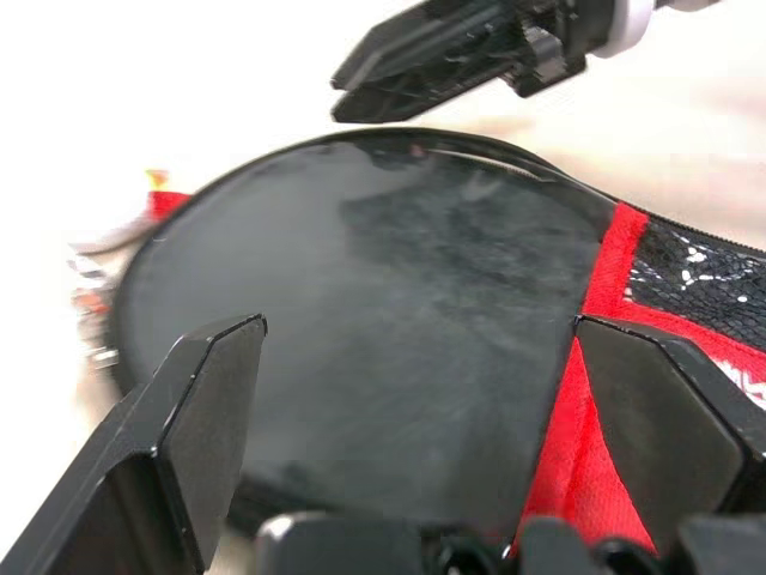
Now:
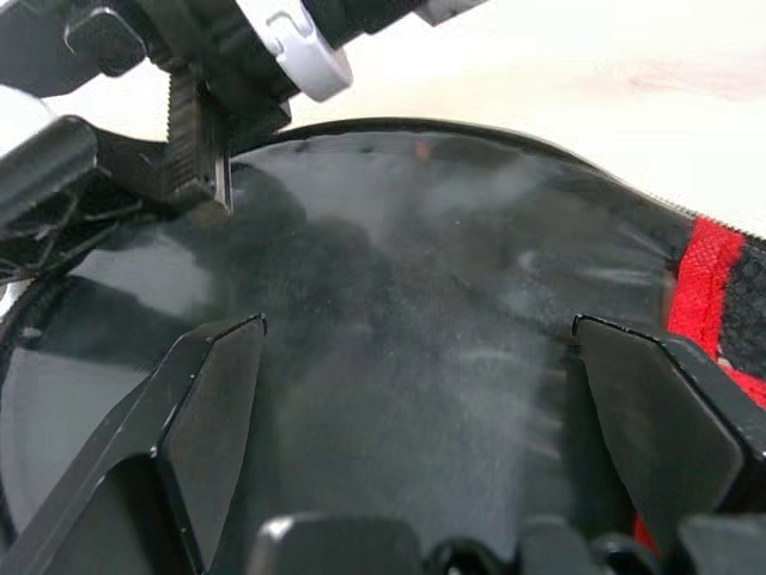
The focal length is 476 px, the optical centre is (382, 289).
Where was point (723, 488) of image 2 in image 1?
on the gripper
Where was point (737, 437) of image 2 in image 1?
on the gripper
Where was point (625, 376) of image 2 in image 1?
on the gripper
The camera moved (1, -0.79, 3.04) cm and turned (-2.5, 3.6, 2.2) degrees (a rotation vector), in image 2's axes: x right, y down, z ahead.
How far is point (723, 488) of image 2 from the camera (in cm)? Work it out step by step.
In image 1: it moves with the camera, so can't triangulate
Estimated depth ≈ 6.0 cm
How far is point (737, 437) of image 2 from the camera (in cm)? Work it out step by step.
In image 1: it moves with the camera, so can't triangulate
Estimated depth ≈ 5.9 cm
